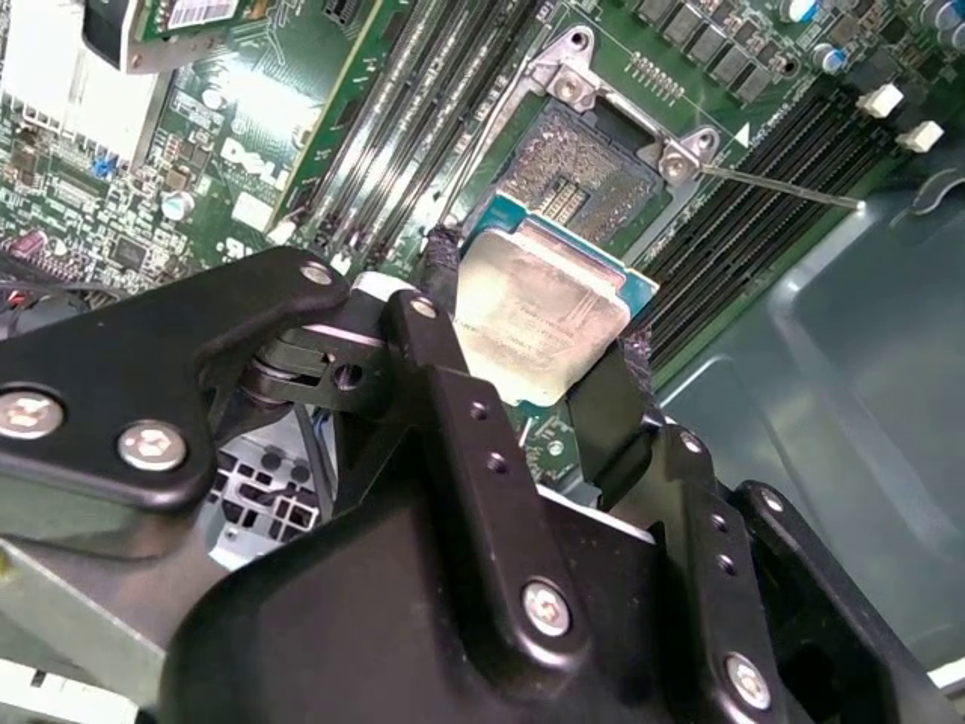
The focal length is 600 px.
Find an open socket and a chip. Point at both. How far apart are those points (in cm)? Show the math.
Open socket: pixel (581, 172), depth ≈ 21.2 cm
Chip: pixel (536, 317), depth ≈ 14.7 cm
Gap in the image plane ≈ 6.0 cm
Depth gap = 21.2 - 14.7 = 6.5 cm
Straight-line distance = √(gap in the image plane² + depth gap²) = √(6.0² + 6.5²) = 8.8 cm
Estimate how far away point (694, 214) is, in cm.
22.0
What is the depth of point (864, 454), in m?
0.172
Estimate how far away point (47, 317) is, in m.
0.261
